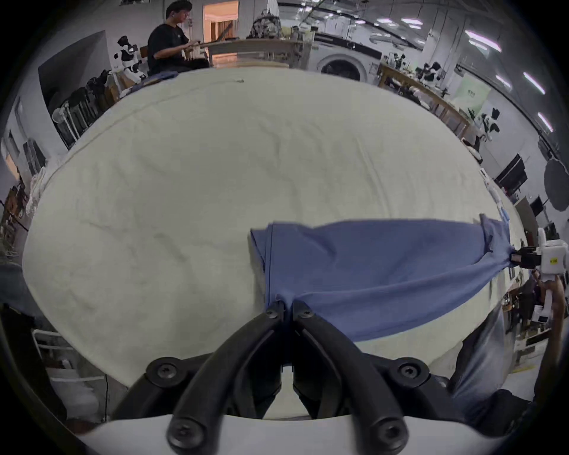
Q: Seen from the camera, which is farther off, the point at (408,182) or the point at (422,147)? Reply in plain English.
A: Of the point at (408,182) and the point at (422,147), the one sitting further away is the point at (422,147).
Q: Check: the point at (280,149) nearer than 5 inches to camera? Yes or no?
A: no
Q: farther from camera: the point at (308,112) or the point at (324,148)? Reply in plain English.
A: As for the point at (308,112) and the point at (324,148), the farther away is the point at (308,112).
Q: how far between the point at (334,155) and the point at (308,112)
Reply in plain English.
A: The point at (334,155) and the point at (308,112) are 6.0 inches apart.
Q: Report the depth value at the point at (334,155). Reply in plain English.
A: From where the picture was taken, the point at (334,155) is about 10.0 inches away.
